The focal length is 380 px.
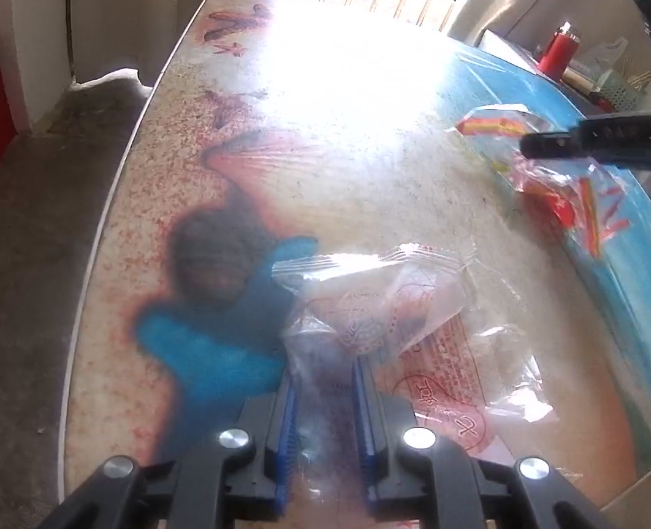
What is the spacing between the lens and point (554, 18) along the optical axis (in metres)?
0.934

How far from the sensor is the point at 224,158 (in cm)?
18.9

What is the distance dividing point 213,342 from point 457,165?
0.200 metres

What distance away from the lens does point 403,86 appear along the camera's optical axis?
30.5cm

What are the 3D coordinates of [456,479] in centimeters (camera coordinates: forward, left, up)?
(6.1, -2.5, -4.1)

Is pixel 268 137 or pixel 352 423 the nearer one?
pixel 352 423

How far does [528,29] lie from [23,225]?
162.1 cm

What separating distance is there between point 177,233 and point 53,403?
22.37 inches

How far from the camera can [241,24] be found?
0.317 m

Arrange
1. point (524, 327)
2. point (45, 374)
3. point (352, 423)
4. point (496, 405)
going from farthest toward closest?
point (45, 374)
point (524, 327)
point (496, 405)
point (352, 423)

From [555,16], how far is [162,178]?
4.703 feet

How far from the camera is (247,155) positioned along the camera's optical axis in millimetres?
195

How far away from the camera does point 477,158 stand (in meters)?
0.261

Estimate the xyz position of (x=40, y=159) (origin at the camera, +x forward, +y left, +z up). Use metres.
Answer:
(0.757, 0.752, 0.285)

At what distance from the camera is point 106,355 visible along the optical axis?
116mm

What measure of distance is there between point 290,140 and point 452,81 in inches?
9.65

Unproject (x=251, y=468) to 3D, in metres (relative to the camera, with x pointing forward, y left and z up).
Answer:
(0.069, 0.015, -0.042)

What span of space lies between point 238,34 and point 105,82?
1038 mm

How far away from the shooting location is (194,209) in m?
0.164

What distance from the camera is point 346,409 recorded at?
122 mm

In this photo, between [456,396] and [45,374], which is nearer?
[456,396]

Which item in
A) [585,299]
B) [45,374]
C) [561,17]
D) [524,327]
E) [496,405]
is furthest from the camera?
[561,17]

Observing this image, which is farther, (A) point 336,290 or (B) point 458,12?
(B) point 458,12
